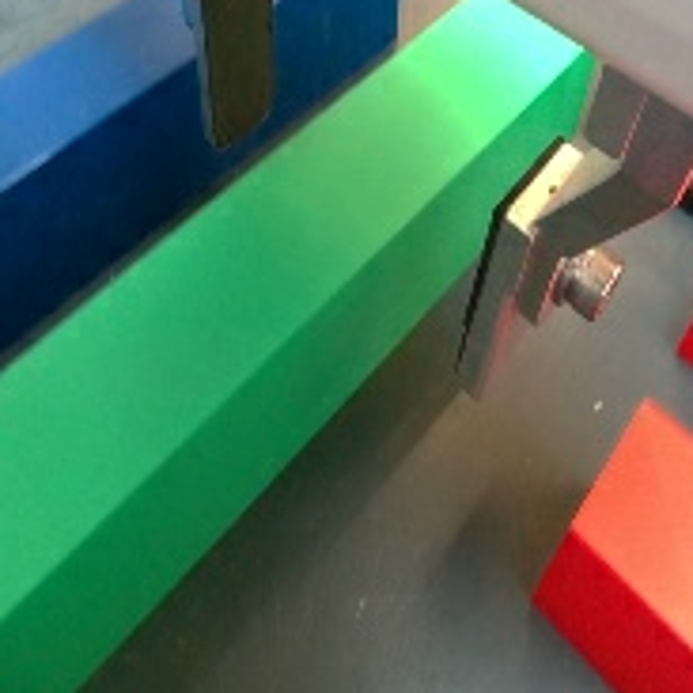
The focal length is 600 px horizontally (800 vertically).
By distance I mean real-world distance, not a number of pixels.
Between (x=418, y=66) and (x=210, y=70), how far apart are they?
0.06 m

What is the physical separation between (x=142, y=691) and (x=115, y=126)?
0.364 feet

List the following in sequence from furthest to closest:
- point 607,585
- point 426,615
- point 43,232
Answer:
point 43,232 > point 426,615 > point 607,585

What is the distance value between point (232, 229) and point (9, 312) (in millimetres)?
75

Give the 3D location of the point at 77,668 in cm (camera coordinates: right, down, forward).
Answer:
(-5.7, 5.1, 12.2)

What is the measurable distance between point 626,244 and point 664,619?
0.349 ft

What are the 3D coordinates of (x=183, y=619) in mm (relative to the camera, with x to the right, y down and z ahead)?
(-37, 47, 134)

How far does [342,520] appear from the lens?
0.15 meters

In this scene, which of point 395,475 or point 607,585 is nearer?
point 607,585

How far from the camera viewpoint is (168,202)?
18.9 cm

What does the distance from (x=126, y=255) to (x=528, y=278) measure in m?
0.13

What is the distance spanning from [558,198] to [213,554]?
96mm

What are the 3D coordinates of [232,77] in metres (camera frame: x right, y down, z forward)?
(-0.029, -0.051, 0.148)

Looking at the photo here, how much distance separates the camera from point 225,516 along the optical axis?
0.460ft

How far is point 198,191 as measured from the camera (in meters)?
0.20

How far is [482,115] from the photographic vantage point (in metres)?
0.16

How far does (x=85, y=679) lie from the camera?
0.416ft

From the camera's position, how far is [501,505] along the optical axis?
5.83 inches

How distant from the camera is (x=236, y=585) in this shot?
5.43 inches

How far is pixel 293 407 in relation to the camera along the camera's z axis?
0.14 meters

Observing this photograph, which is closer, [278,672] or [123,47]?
[278,672]

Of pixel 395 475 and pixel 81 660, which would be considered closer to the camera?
pixel 81 660

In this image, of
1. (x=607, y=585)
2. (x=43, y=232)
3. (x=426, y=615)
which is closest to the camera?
(x=607, y=585)
